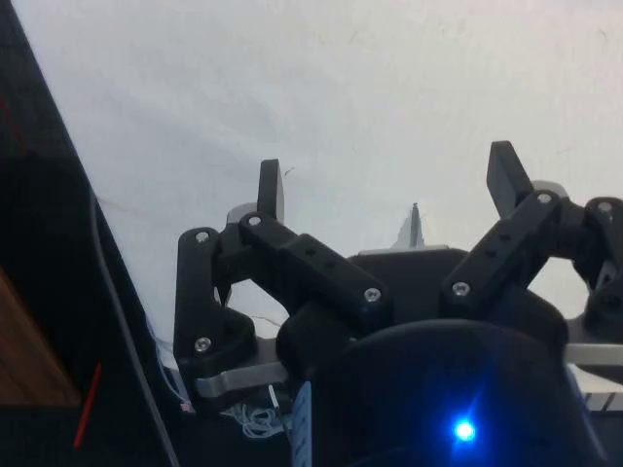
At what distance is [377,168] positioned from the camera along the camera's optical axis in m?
0.665

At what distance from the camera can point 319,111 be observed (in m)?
0.614

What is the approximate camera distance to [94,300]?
1.354 meters

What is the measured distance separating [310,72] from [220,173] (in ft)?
0.543

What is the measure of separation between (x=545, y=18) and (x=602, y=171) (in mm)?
207

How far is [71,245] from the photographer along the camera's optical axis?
4.978 ft

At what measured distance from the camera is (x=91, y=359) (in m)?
1.180

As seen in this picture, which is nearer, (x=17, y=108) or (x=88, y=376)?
(x=88, y=376)

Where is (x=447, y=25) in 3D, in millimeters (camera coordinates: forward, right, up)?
(545, 122, 200)

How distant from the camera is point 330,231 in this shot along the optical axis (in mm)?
738

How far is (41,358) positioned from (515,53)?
2.875 feet

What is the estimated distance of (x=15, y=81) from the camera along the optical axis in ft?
4.733

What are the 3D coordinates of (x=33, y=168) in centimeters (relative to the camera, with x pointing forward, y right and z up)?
(163.1, -76.4, 20.6)

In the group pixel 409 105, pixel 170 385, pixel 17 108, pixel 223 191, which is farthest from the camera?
pixel 17 108

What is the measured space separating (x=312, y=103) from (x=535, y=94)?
8.76 inches

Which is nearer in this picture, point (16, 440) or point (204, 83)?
point (204, 83)

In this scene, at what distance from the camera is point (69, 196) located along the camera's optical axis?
1.614 metres

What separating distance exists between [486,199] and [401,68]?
0.203 meters

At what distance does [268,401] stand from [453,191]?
1.674 feet

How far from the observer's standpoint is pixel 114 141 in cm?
64.8

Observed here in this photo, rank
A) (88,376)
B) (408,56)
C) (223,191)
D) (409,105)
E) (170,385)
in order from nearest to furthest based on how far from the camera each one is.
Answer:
(408,56)
(409,105)
(223,191)
(170,385)
(88,376)

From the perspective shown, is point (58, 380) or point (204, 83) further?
point (58, 380)

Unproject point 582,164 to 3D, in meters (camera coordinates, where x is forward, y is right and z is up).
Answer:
(0.657, 0.296, 0.087)
